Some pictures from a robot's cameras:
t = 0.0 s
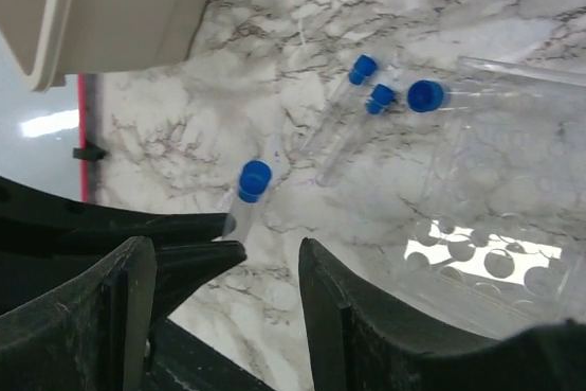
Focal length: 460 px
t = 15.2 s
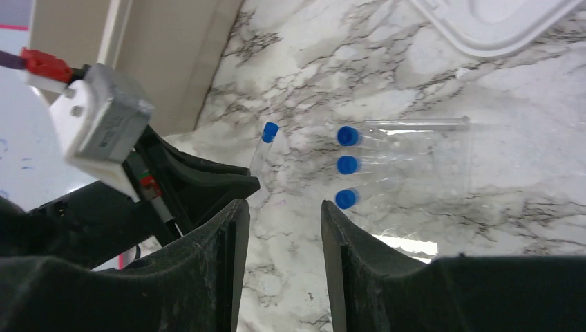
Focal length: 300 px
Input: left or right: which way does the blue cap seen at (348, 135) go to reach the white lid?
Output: Right.
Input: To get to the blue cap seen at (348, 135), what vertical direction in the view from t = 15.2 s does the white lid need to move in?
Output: Down.
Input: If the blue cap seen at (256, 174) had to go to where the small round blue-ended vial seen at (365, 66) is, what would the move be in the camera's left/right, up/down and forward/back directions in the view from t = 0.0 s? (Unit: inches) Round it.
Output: Right 3 inches, then up 3 inches, then forward 4 inches.
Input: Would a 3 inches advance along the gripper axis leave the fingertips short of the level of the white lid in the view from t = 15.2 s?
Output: Yes.
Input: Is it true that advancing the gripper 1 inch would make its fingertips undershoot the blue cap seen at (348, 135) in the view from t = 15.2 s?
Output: Yes.
